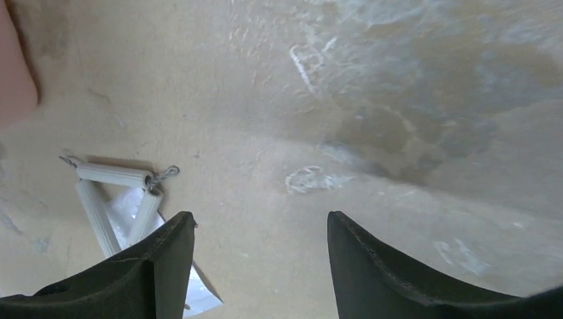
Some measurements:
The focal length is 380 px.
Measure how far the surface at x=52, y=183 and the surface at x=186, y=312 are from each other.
~13.2 centimetres
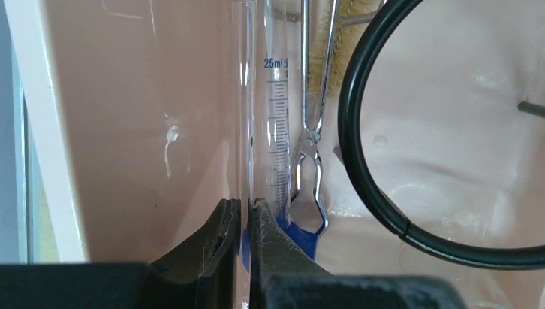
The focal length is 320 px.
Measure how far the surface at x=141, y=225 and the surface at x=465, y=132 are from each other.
~18.3 centimetres
